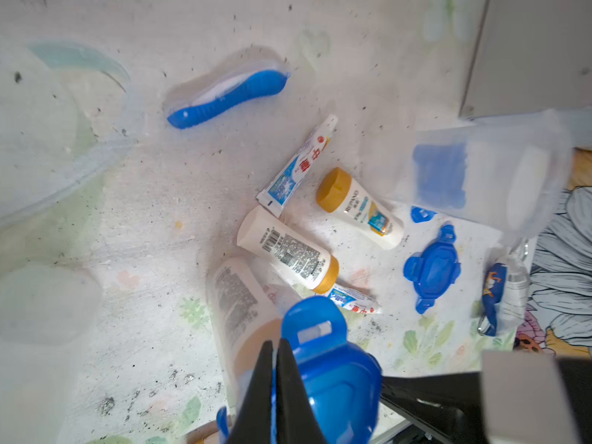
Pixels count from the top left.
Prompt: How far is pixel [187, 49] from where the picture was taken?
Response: Approximately 179 mm.

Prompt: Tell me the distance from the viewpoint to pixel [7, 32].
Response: Approximately 134 mm.

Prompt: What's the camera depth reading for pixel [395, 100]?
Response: Approximately 279 mm.

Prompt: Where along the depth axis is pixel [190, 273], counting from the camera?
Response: Approximately 219 mm.

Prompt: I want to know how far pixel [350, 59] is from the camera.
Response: Approximately 243 mm.

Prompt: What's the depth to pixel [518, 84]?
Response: Approximately 284 mm.

